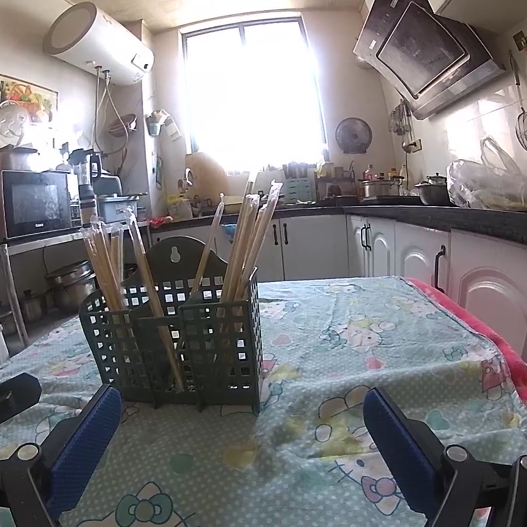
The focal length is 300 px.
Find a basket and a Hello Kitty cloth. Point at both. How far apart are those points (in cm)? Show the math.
Basket: at (216, 336), depth ~ 26.0 cm
Hello Kitty cloth: at (275, 514), depth ~ 15.7 cm
Offset across the image ~ 11.4 cm
Depth offset = 26.0 - 15.7 = 10.3 cm
Straight-line distance = sqrt(offset across the image**2 + depth offset**2) = sqrt(11.4**2 + 10.3**2) = 15.4 cm
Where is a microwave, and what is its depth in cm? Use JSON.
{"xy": [17, 204], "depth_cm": 82.3}
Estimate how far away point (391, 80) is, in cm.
123.9
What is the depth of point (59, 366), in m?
0.39
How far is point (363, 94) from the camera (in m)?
1.83
